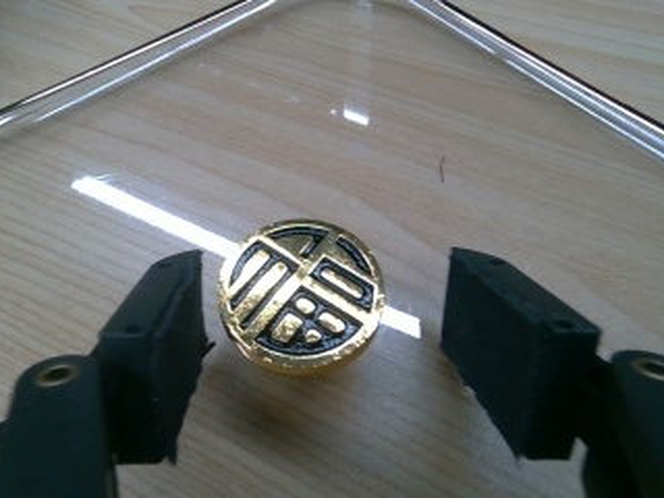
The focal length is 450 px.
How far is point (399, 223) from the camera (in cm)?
13.1
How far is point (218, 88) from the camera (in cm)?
16.7
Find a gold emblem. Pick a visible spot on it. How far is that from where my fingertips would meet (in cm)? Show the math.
Where the fingertips would meet: at (321, 275), depth ≈ 11.2 cm
Gold emblem: at (299, 279), depth ≈ 9.1 cm
Ahead = object depth - fingertip depth = 9.1 - 11.2 = -2.1 cm
Right of the fingertips ≈ -0.6 cm
Down from the fingertips ≈ 0.0 cm
Total distance = √(ahead² + right² + down²) = √((-2.1)² + (-0.6)² + 0.0²) = 2.2 cm
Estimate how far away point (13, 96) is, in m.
0.172
